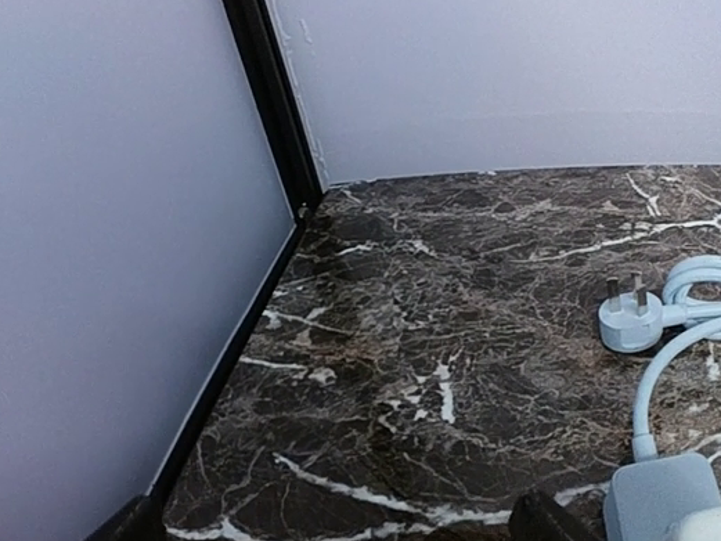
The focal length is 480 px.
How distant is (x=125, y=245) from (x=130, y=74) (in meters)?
0.116

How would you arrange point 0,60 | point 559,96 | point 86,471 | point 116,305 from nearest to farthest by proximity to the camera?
point 0,60 → point 86,471 → point 116,305 → point 559,96

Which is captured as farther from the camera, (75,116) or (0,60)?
(75,116)

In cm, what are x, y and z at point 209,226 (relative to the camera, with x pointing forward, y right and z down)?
(35.7, -11.8, -3.5)

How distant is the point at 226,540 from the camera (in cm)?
19.1

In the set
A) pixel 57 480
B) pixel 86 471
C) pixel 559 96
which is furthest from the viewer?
pixel 559 96

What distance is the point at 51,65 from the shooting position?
20.7cm

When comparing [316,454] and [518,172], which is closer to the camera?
[316,454]

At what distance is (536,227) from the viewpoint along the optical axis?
336 millimetres

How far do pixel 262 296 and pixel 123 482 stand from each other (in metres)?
0.189

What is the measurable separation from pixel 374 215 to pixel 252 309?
0.422ft

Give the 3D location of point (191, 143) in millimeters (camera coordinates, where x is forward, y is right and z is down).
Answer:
(338, -128, -98)

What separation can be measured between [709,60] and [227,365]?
1.574 ft

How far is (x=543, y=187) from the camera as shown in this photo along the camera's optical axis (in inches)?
14.95

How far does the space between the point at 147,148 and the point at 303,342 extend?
16.5 centimetres

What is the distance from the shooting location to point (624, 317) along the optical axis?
222mm

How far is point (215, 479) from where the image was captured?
0.221m

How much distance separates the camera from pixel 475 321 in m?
0.276

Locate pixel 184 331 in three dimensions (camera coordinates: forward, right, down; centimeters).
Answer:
(31.6, -12.3, 4.3)

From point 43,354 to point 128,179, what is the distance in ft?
0.405

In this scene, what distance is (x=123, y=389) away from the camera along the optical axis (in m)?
0.254

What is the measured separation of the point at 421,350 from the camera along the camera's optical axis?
10.49 inches

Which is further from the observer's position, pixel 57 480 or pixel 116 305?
pixel 116 305
